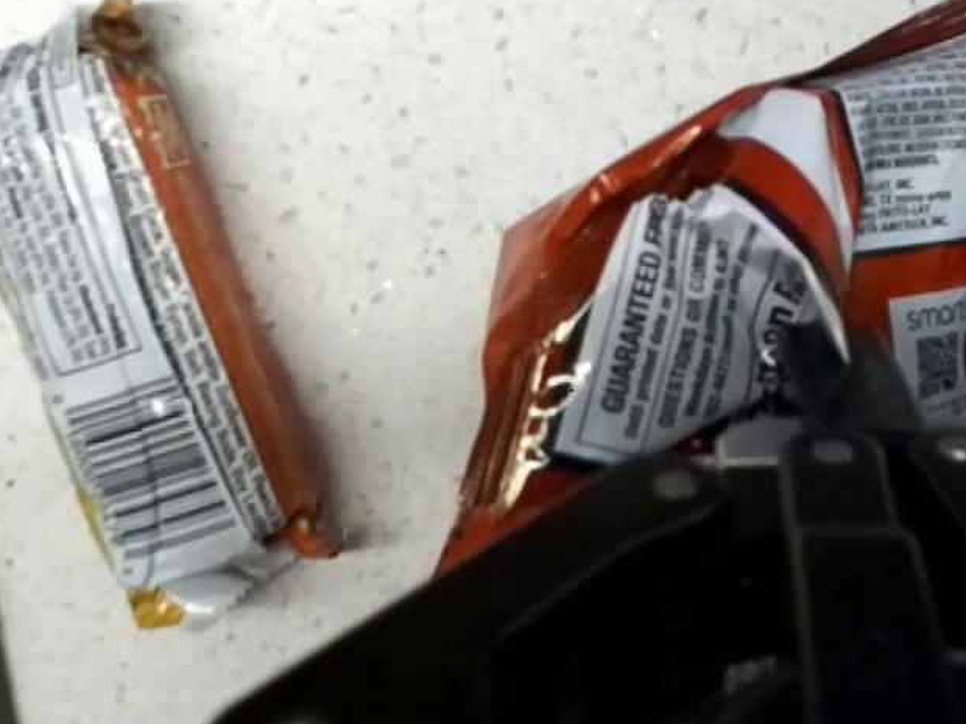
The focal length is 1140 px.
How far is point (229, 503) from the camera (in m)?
0.214
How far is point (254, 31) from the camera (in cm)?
23.0
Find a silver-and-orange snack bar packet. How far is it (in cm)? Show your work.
Position in the image: (133, 321)
Edges: (20, 42), (249, 593)
Span in pixels = √((249 - 20)² + (593 - 42)²) = 597 px
Real span ≈ 11.6 cm
Distance = focal length × real span / span in pixels = 1140 × 11.6 / 597 = 22.2 cm
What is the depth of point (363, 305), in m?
0.238
